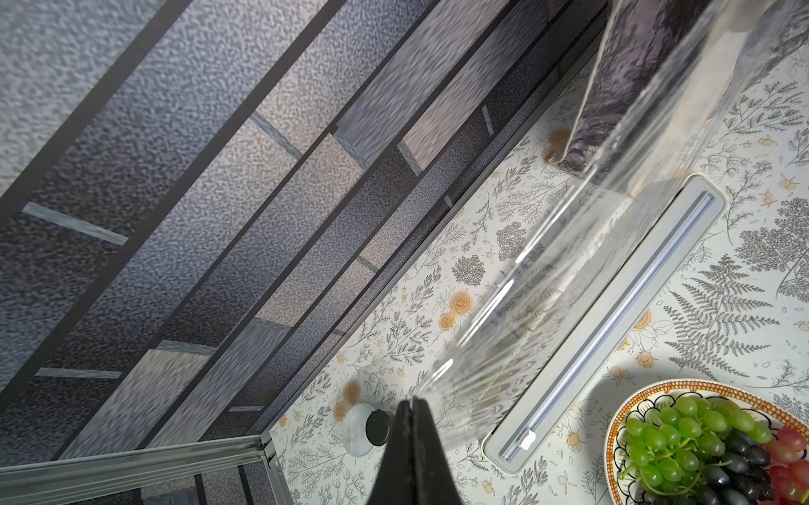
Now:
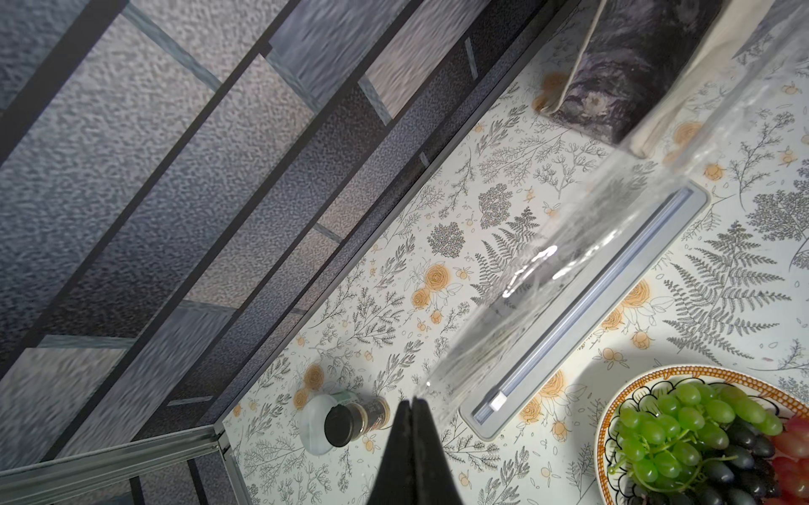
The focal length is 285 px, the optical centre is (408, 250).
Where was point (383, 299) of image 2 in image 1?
[413, 322]
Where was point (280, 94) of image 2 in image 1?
[341, 159]
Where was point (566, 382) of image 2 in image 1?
[579, 397]
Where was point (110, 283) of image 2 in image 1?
[209, 300]
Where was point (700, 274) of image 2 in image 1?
[696, 301]
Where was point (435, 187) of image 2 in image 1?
[458, 224]
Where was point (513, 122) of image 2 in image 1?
[525, 169]
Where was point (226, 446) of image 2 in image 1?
[271, 454]
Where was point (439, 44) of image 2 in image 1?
[461, 112]
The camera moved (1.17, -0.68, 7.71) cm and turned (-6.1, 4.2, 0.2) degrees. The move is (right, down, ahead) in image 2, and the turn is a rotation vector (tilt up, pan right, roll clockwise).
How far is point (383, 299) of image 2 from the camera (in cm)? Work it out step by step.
In image 1: (413, 322)
Lens distortion: small
Corrected for the turn = (413, 322) rotated by (6.1, -4.2, -0.2) degrees = (392, 291)
Shift in x = 392 - 383 = 9 px, too small to triangulate
Depth by eye ≈ 47.7 cm
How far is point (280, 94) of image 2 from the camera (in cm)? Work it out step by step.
In image 1: (341, 159)
Lens distortion: small, but non-square pixels can throw off triangulation
Depth by eye ≈ 30.9 cm
